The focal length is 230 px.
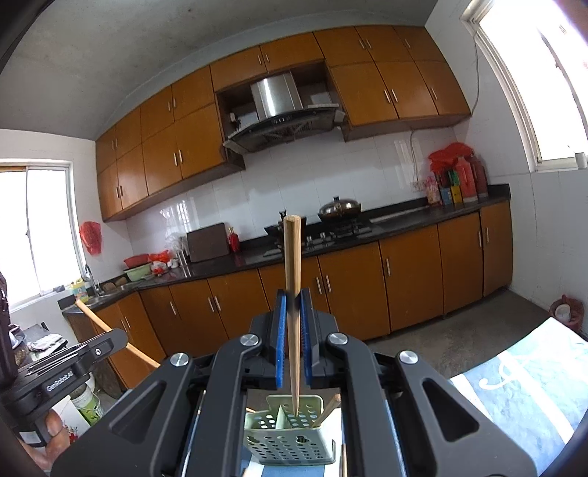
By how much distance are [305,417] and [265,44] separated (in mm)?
2158

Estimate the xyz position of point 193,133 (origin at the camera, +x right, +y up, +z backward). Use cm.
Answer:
(-78.4, 83.0, -152.4)

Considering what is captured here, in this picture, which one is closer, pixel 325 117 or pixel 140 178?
pixel 325 117

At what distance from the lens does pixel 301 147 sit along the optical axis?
5.949 feet

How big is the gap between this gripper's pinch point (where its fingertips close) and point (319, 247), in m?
1.231

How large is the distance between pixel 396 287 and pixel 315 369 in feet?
4.671

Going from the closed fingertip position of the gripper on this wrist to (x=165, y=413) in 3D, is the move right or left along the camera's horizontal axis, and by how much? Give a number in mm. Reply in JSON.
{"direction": "left", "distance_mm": 36}

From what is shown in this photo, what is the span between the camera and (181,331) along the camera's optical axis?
1.567 m

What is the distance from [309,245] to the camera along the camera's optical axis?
1.432 metres

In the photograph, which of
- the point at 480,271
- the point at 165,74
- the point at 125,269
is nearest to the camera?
the point at 480,271

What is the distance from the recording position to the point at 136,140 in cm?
160.0

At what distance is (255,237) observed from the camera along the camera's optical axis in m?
1.962

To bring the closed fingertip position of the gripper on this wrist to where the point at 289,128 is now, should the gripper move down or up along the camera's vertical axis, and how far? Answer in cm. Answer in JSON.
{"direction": "up", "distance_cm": 83.2}

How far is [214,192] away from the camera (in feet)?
6.459

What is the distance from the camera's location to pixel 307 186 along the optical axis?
72.82 inches

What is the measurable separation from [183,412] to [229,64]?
2.070 metres

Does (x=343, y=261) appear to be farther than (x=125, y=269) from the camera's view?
No

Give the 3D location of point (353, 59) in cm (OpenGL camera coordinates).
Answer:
(45.6, 136.6, -129.3)

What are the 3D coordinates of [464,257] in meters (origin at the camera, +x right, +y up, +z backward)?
(1.152, -0.128, -1.210)

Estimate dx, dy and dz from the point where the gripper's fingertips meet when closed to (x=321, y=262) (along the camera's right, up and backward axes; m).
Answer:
(0.163, -0.105, -1.214)

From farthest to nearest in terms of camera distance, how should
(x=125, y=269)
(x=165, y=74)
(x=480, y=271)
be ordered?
1. (x=125, y=269)
2. (x=165, y=74)
3. (x=480, y=271)

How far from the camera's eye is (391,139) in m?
1.697

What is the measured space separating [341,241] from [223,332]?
1053mm

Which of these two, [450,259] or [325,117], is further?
[325,117]

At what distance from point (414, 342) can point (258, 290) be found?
1096 mm

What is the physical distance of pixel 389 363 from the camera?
0.227 feet

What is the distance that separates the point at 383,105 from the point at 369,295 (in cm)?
131.8
